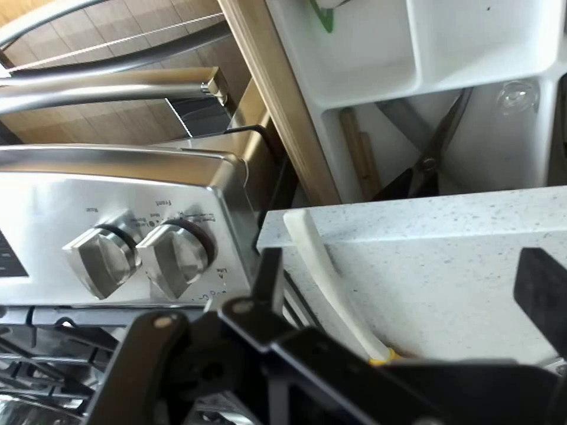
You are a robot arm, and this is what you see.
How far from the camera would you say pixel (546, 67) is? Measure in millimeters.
297
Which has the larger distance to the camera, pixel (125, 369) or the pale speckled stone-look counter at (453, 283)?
pale speckled stone-look counter at (453, 283)
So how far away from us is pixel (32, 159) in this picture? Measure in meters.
0.372
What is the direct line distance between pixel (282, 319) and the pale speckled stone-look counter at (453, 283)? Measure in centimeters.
25.9
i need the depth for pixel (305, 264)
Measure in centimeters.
35.2
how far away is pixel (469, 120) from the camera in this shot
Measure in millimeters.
379
